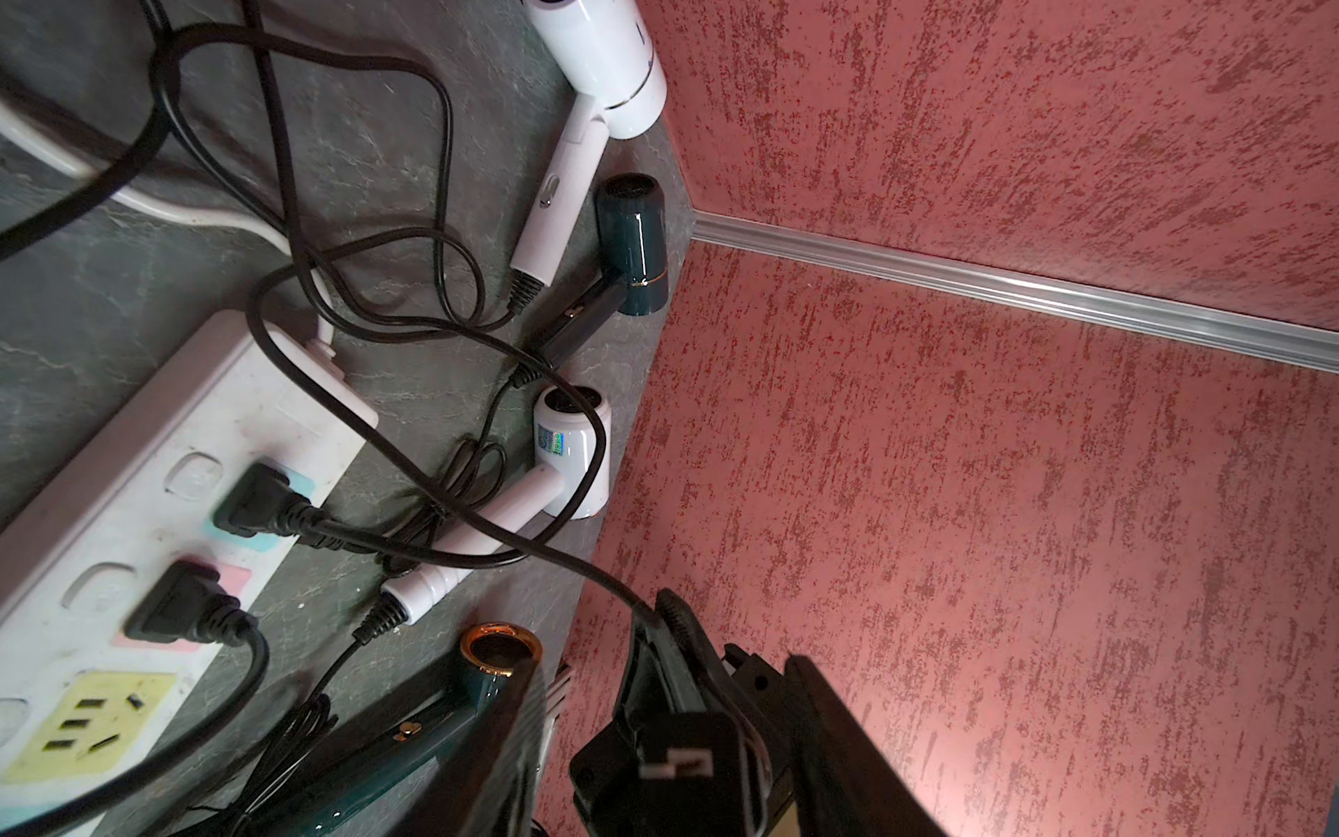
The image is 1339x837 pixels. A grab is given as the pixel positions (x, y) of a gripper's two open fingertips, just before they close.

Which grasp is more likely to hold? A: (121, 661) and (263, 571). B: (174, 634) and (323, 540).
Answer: A

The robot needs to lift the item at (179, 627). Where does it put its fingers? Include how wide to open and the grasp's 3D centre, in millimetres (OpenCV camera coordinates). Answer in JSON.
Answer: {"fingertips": [[153, 677], [228, 546]], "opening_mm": 47, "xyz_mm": [-180, 70, 179]}

